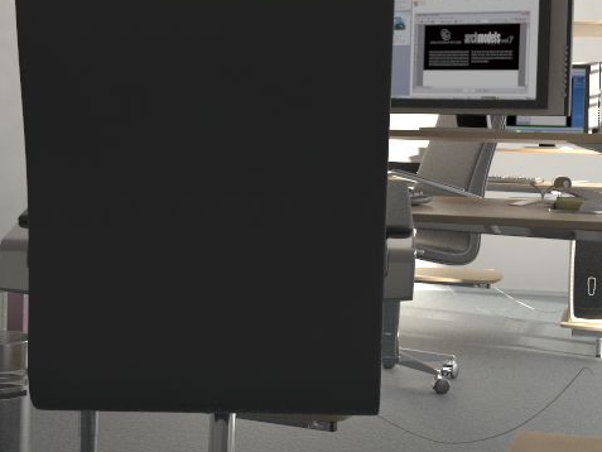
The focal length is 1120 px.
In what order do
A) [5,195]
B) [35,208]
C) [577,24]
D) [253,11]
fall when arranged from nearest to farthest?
1. [253,11]
2. [35,208]
3. [577,24]
4. [5,195]

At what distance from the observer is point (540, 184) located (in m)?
4.65

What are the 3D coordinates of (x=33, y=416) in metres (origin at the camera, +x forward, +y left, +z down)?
(2.79, 0.64, 0.45)

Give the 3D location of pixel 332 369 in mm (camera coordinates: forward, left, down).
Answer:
(1569, -45, 199)

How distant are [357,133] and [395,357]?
1.51ft

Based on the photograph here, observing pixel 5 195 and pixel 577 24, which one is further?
pixel 5 195

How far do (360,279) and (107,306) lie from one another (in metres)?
0.35

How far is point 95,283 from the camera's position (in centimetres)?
157

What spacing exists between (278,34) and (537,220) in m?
0.63

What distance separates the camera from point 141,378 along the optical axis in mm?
1585

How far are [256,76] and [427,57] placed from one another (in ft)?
3.93

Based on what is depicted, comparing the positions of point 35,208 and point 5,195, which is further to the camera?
point 5,195

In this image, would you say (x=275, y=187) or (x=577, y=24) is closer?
(x=275, y=187)

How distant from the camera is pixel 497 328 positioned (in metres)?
5.47

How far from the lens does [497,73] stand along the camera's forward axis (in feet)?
8.30

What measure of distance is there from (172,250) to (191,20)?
0.32 m

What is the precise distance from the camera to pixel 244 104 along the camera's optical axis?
150cm

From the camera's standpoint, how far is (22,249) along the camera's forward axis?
160 centimetres

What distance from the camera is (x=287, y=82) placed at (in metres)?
1.48

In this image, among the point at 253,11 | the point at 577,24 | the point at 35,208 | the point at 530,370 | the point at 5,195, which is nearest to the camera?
the point at 253,11

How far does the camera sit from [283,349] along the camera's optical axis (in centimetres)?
157

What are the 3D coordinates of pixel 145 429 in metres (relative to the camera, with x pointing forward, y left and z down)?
(3.40, 0.45, 0.60)

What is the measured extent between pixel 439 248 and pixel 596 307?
3.24 ft
